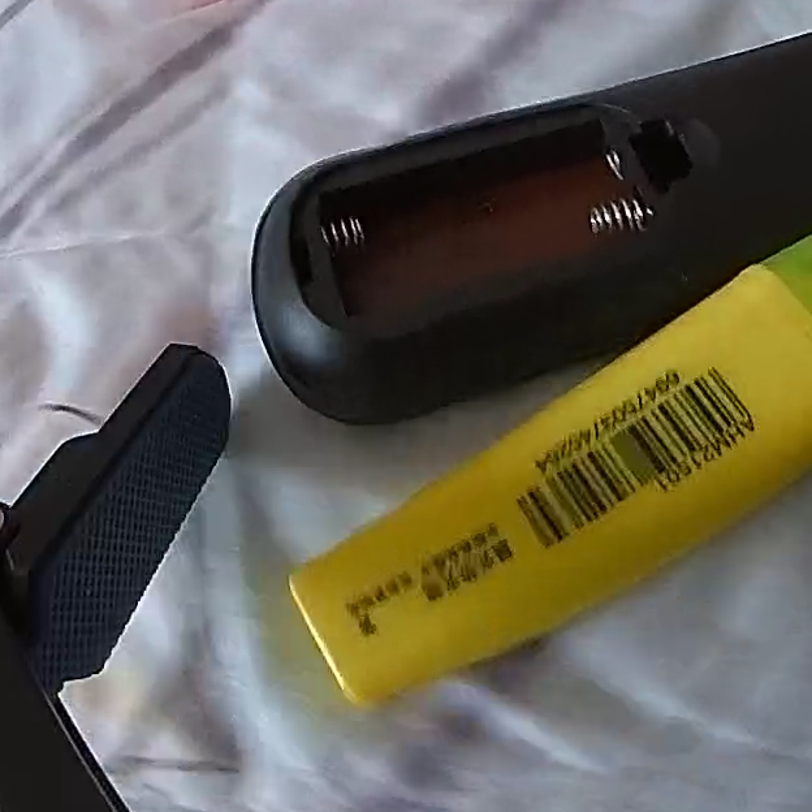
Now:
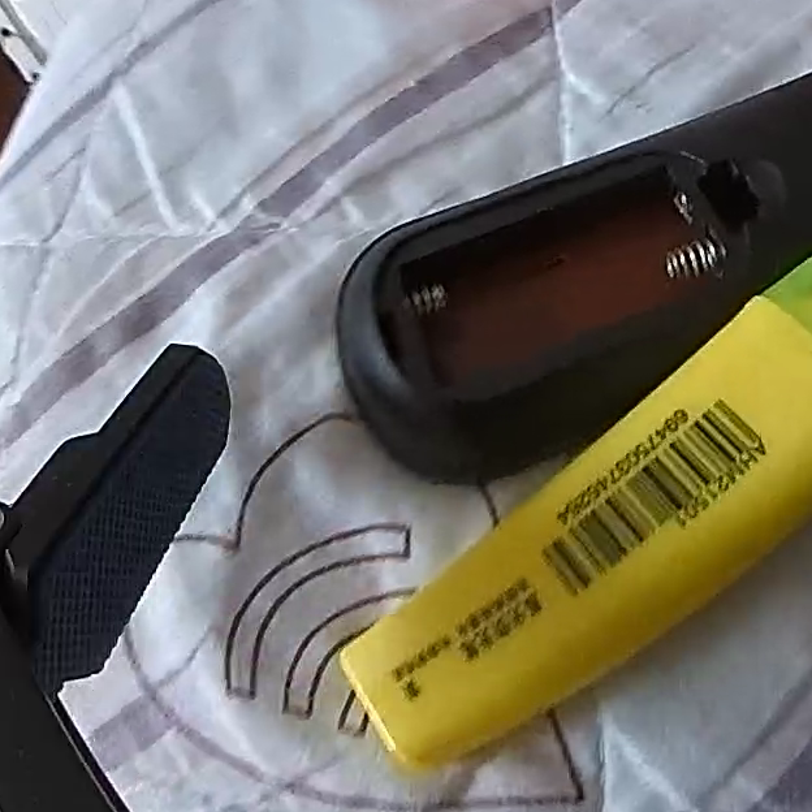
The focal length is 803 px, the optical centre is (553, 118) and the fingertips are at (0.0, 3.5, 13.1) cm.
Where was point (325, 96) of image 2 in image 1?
[40, 129]
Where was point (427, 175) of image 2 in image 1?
[116, 190]
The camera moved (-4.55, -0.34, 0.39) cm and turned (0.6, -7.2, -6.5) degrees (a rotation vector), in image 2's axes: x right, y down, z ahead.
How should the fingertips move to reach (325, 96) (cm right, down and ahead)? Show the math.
Same point in image 1: (40, 129)
Lens distortion: too large to triangulate
Estimated depth ~ 16.0 cm
Right of the camera ~ -4.7 cm
Down from the camera ~ -0.4 cm
From the fingertips = (right, down, depth) - fingertips = (-4.7, -0.4, 16.0) - (0.0, 3.5, 13.1) = (-4.7, -3.9, 2.9) cm
Between the fingers? no
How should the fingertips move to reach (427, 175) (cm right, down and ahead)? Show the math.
Same point in image 1: (116, 190)
Lens distortion: too large to triangulate
Estimated depth ~ 14.4 cm
Right of the camera = (x - centre x) * depth / focal length = (427 - 553) * 14.4 / 803 = -2.3 cm
Down from the camera = (y - centre y) * depth / focal length = (175 - 118) * 14.4 / 803 = 1.0 cm
From the fingertips = (right, down, depth) - fingertips = (-2.3, 1.0, 14.4) - (0.0, 3.5, 13.1) = (-2.3, -2.5, 1.3) cm
Between the fingers? no
